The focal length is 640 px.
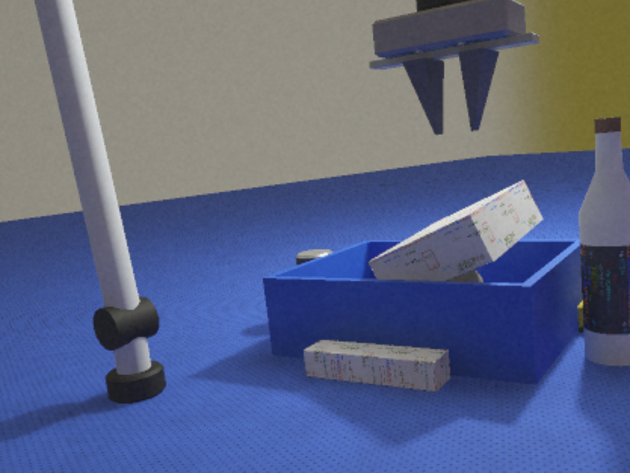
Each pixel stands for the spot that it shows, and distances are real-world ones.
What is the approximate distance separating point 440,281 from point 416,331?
75 mm

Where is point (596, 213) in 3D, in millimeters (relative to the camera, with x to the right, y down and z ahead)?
(338, -27, 750)

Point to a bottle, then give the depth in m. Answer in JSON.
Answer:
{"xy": [612, 259], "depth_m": 0.745}

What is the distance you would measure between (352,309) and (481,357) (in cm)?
18.8

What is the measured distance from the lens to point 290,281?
0.925m

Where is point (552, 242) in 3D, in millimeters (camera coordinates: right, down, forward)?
(372, 10, 982)

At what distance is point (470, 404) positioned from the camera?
2.328 feet

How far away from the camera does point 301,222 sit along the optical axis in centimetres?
264.1

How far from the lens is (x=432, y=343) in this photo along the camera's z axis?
809mm

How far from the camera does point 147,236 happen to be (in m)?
2.771

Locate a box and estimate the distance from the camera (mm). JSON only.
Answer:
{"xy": [463, 239], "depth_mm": 778}

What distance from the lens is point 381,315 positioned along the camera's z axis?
0.846 metres

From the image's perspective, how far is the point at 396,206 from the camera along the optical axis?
2873 millimetres

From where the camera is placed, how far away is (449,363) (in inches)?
31.06

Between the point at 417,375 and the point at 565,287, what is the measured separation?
0.256 meters
